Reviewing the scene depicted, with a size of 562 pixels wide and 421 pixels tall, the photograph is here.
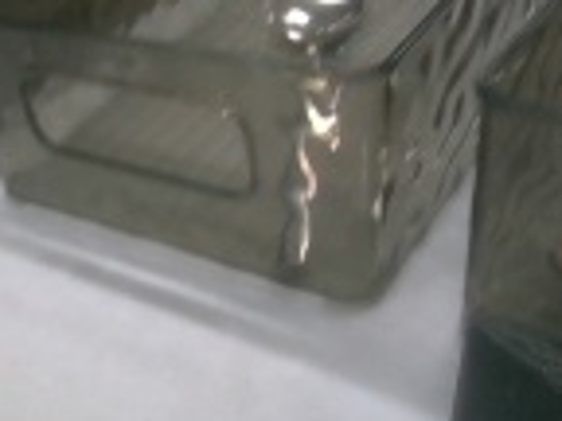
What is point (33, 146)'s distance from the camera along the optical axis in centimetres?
28.3

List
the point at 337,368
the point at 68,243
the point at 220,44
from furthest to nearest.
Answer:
the point at 220,44 > the point at 68,243 > the point at 337,368

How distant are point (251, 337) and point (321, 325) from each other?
0.02 meters

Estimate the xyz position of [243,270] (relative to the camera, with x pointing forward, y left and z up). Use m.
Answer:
(0.268, 0.012, -0.019)

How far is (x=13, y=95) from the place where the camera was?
272 mm

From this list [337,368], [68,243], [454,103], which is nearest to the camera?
[337,368]

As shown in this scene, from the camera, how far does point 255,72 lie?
0.22 m

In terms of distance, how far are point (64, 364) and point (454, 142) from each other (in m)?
0.13

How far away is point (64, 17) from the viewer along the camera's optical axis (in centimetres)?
32.6

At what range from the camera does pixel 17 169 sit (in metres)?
0.30

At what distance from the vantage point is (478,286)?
0.23m

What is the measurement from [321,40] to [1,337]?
188 mm

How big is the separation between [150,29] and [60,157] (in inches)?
4.65

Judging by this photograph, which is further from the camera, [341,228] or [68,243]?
[68,243]

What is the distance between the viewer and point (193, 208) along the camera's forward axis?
261mm

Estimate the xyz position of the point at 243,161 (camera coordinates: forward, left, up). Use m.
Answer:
(0.265, 0.012, 0.015)

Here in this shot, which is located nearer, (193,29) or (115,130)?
(115,130)

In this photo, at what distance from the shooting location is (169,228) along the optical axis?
27.3 centimetres

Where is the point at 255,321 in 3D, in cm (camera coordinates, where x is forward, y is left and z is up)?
(25.5, 0.8, -3.3)

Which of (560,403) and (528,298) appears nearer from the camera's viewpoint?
(560,403)

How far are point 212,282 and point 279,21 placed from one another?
0.15m

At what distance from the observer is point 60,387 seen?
0.775 feet

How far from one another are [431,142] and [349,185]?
36mm
